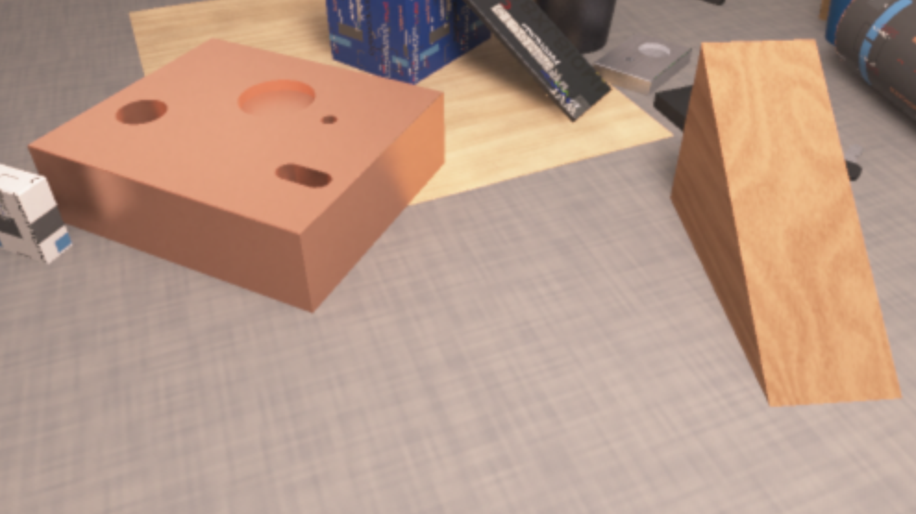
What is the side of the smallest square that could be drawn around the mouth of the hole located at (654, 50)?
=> Approximately 2.3 centimeters
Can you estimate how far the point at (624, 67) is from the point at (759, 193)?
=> Approximately 21.0 centimeters
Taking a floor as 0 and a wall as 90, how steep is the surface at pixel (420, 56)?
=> Approximately 90 degrees
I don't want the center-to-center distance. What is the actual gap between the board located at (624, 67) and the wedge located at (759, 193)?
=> Approximately 11.6 centimeters
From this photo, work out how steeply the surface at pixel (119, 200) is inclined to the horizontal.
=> Approximately 90 degrees
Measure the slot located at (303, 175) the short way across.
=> Approximately 1.3 centimeters
